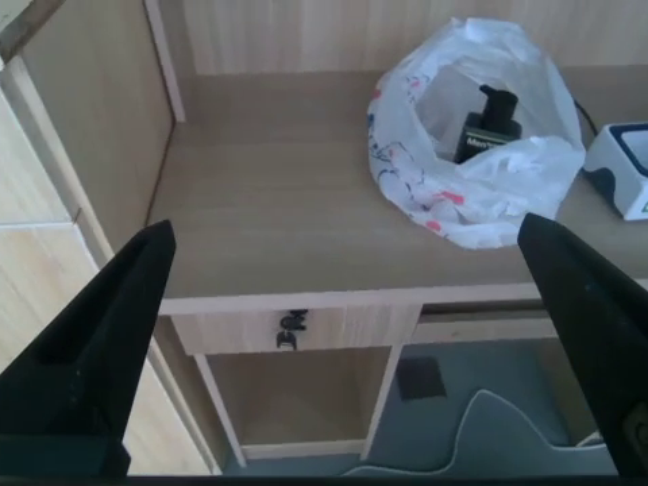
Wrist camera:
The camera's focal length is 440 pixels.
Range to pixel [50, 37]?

~30.7 centimetres.

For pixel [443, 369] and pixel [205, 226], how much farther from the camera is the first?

~59.5 centimetres.

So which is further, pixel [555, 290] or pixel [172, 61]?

Pixel [172, 61].

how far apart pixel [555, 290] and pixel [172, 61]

~58.3 centimetres.

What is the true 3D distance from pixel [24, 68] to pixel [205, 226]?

~25.3 centimetres.

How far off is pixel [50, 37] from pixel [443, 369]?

~103.7 centimetres.

